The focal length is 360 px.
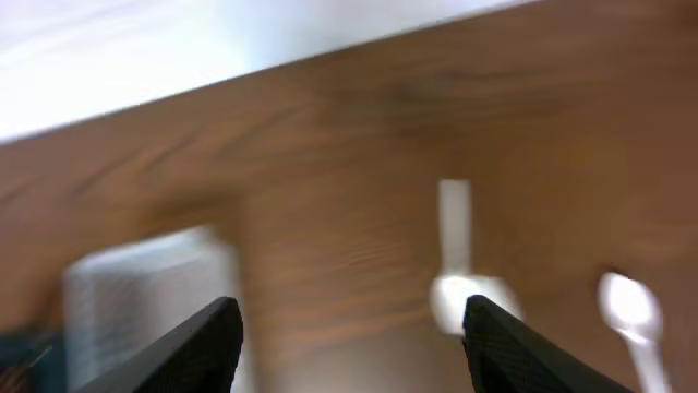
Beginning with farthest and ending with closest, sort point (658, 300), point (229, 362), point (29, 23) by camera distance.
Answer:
point (658, 300), point (29, 23), point (229, 362)

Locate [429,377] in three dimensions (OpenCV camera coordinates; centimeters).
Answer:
(8.6, 18.8, 36.4)

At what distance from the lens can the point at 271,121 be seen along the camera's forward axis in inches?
17.45

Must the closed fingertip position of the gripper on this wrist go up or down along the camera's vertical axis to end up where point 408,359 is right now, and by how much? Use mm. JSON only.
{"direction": "down", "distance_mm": 138}

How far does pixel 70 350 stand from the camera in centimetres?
39.1

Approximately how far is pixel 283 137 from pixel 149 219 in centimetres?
18.8

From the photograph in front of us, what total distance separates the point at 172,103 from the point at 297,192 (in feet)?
0.685

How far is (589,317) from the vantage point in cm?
36.7

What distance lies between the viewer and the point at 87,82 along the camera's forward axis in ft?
1.342

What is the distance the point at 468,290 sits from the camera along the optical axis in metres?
0.381

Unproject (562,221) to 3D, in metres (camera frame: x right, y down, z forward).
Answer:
(0.242, 0.029, 0.392)

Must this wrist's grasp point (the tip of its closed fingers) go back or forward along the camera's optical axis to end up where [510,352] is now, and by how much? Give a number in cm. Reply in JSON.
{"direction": "back", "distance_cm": 2.6}

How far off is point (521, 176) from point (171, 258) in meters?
0.415

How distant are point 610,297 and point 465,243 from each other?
157 mm

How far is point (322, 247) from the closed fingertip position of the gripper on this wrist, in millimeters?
310

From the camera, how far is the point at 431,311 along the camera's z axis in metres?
0.379

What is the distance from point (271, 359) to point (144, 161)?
0.940 feet

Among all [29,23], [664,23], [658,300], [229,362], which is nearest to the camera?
[229,362]

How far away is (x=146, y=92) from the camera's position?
0.449m

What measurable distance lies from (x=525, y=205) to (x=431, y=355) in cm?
19.5

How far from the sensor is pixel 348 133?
0.433m

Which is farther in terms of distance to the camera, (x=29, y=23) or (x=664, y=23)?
(x=664, y=23)

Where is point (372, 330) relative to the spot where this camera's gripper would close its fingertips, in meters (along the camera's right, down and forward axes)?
(0.029, 0.110, 0.284)

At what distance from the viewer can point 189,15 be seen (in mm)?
362

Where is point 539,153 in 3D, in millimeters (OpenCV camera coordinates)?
(226, -49, 412)

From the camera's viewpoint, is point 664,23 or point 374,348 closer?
point 374,348

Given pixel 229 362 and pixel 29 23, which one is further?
pixel 29 23
